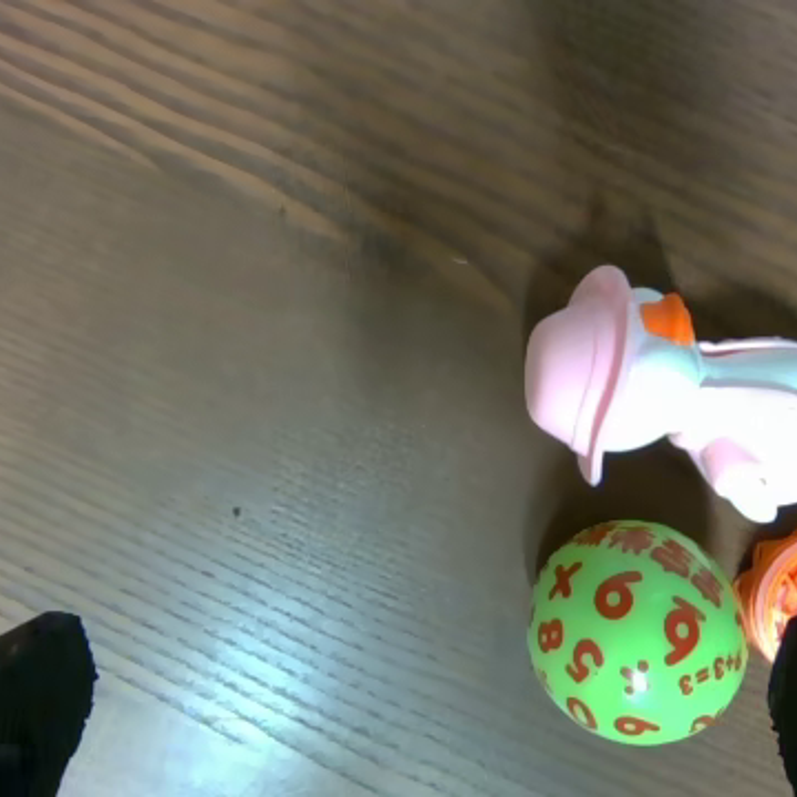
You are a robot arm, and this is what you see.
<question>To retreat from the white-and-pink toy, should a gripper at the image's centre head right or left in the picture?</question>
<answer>left</answer>
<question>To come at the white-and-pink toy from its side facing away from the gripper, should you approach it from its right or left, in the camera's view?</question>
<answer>right</answer>
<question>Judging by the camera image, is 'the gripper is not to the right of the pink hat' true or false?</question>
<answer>true</answer>
